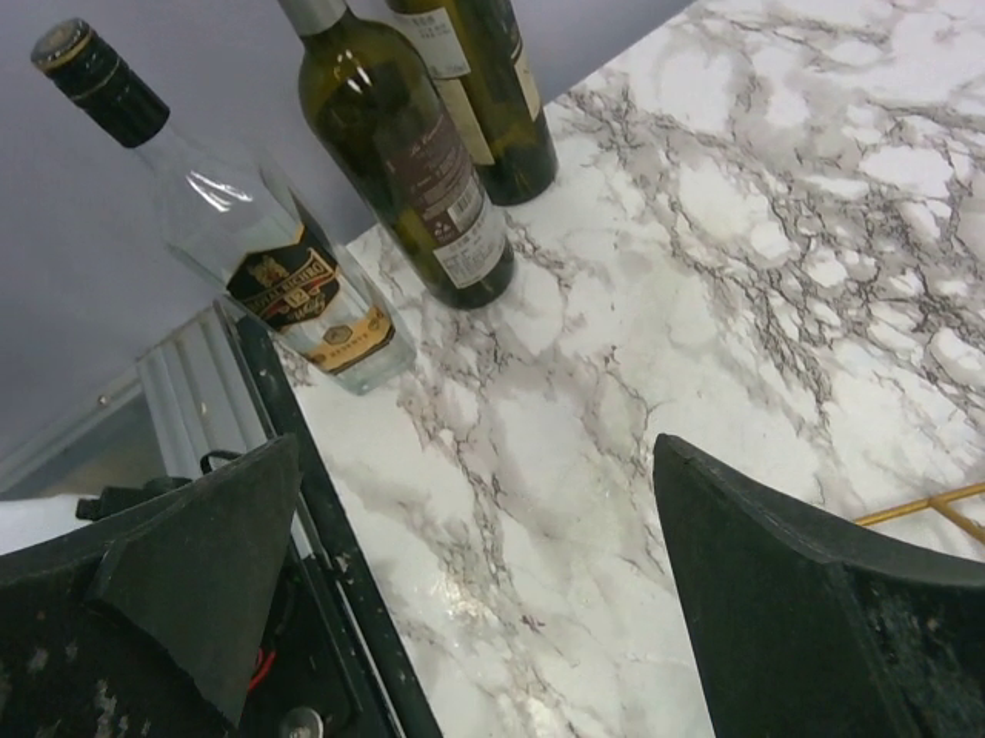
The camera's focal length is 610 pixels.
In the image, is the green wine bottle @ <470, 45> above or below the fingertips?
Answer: The green wine bottle @ <470, 45> appears above the fingertips in the image.
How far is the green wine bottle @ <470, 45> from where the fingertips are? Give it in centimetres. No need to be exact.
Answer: Around 32 cm to the green wine bottle @ <470, 45>.
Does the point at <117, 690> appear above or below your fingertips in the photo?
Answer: In the photo, the point at <117, 690> is below the fingertips.
